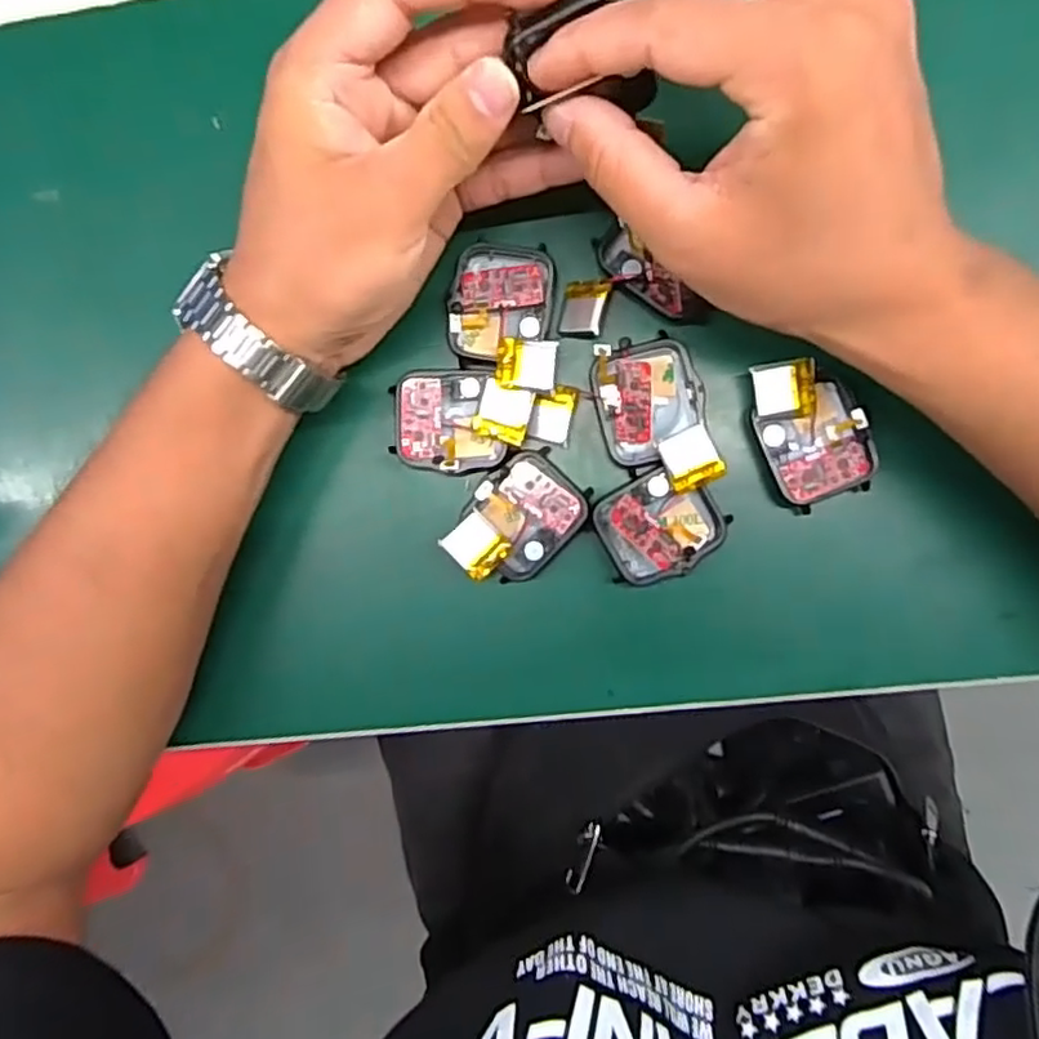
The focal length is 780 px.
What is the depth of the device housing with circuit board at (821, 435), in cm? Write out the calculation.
Edge pixels: (752, 366), (809, 511)
Real span ≈ 5.7 cm
Span in pixels = √((809 - 752)² + (511 - 366)²) = 156 px
Depth = focal length × real span / span in pixels = 780 × 5.7 / 156 = 28.5 cm
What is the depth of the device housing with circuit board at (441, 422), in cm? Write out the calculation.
Edge pixels: (390, 448), (507, 447)
Real span ≈ 4.4 cm
Span in pixels = √((507 - 390)² + (448 - 447)²) = 117 px
Depth = focal length × real span / span in pixels = 780 × 4.4 / 117 = 29.3 cm
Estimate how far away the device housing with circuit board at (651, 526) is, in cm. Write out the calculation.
Edge pixels: (608, 555), (710, 497)
Real span ≈ 4.4 cm
Span in pixels = √((710 - 608)² + (555 - 497)²) = 117 px
Depth = focal length × real span / span in pixels = 780 × 4.4 / 117 = 29.3 cm
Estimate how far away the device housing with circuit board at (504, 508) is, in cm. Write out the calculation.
Edge pixels: (561, 472), (465, 573)
Real span ≈ 5.3 cm
Span in pixels = √((561 - 465)² + (573 - 472)²) = 139 px
Depth = focal length × real span / span in pixels = 780 × 5.3 / 139 = 29.7 cm
